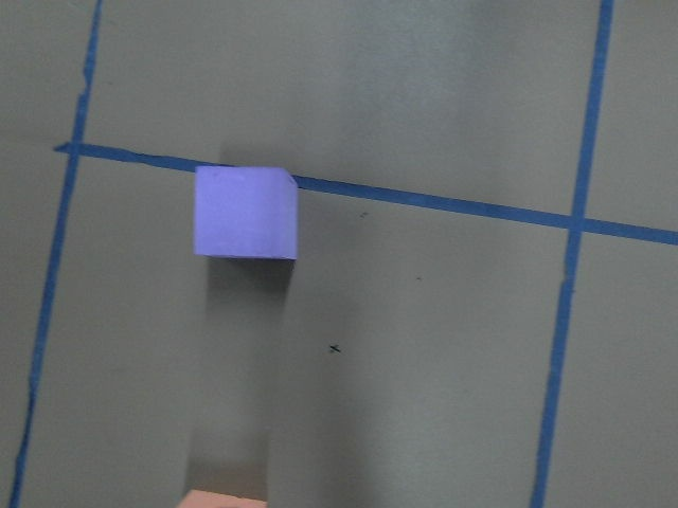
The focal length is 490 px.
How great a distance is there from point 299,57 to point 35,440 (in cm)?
37.2

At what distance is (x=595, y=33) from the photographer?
1.232ft

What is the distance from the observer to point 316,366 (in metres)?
0.378

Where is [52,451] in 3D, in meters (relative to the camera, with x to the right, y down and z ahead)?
(-0.230, 0.159, 0.389)

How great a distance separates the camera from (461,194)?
0.377 metres

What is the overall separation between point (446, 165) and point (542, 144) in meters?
0.075

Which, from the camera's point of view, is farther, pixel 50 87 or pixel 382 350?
pixel 50 87

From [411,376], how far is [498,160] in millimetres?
178

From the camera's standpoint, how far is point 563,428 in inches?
14.33

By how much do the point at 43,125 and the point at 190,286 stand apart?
0.182 m

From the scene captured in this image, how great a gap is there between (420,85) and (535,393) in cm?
25.1

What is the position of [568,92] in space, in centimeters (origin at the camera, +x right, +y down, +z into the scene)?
(17.5, -12.3, 37.5)

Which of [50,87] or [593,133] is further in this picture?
[50,87]

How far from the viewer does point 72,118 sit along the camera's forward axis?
40.0 cm

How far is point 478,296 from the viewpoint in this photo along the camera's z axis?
372mm

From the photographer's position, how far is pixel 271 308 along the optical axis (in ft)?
1.254

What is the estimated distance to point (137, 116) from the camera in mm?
397

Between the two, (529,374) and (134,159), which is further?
(134,159)

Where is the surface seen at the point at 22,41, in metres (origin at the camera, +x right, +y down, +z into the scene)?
(-0.265, -0.176, 0.406)

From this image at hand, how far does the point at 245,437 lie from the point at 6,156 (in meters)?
0.301

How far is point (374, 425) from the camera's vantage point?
373 mm
